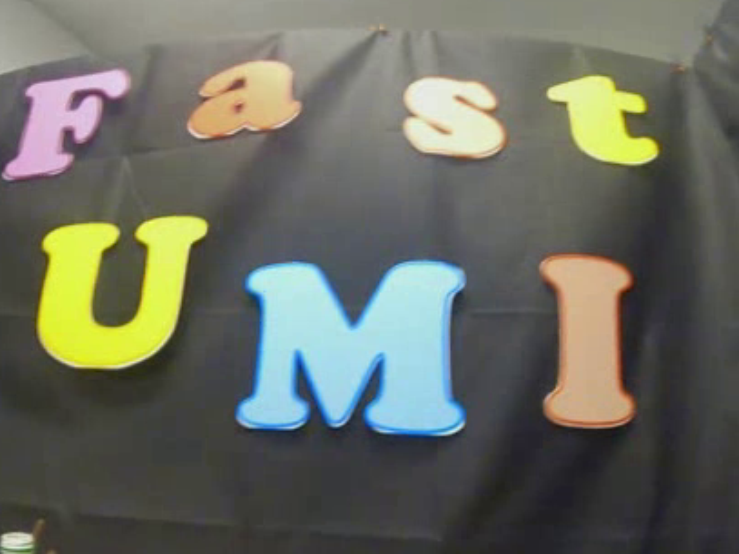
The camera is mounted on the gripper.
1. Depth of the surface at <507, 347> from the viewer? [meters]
Maybe 0.644 m.
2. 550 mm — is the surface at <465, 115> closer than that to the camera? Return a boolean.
false
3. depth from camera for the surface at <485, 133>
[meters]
About 0.708 m from the camera.
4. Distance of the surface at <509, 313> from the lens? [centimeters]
It's roughly 65.9 cm from the lens.
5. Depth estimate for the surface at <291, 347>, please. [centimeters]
Approximately 67.1 cm.
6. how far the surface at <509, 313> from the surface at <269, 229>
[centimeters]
The distance is about 30.3 cm.
